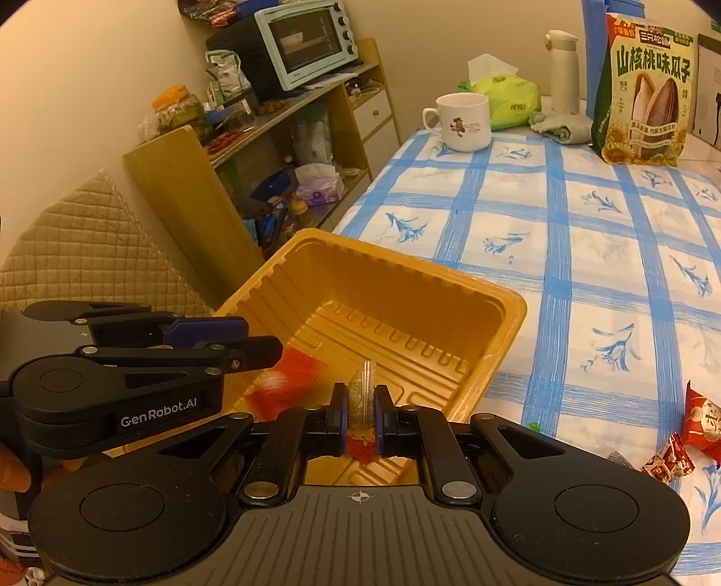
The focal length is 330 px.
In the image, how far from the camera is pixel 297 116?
1.068 metres

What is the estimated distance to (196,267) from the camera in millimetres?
1043

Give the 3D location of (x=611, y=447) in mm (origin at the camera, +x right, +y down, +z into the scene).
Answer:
(180, 97, 176)

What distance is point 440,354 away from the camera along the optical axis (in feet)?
0.874

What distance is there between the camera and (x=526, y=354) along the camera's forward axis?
24.6 cm

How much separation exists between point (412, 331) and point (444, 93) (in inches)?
47.15

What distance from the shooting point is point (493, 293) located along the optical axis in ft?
0.696

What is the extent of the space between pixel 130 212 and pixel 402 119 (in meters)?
1.104

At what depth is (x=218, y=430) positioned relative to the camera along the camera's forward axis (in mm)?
80

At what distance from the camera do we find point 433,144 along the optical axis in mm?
515

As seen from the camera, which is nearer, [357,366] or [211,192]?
[357,366]

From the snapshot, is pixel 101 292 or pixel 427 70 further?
pixel 427 70

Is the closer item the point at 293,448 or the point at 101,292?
the point at 293,448

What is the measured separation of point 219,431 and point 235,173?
121.8cm

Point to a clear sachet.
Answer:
(363, 397)

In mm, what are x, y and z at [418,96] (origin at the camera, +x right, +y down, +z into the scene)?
(234, -857, 1133)

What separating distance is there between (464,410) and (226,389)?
0.207 m

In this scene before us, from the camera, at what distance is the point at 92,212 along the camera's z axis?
1.886ft
